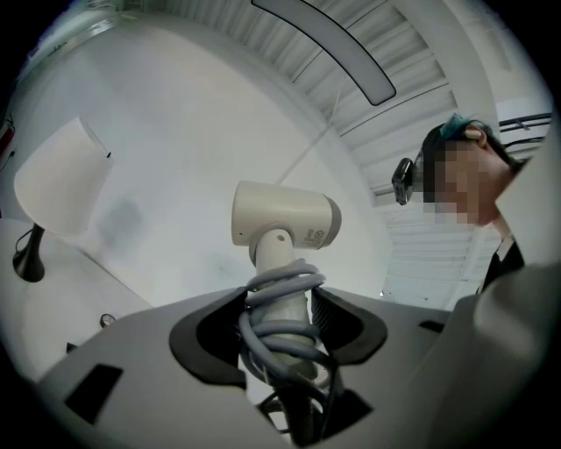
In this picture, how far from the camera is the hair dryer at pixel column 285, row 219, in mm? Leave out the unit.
128
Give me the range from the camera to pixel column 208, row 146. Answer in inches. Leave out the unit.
21.7
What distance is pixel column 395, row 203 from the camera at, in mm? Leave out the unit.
1249
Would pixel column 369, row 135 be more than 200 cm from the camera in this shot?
no
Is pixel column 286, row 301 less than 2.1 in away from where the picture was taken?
no
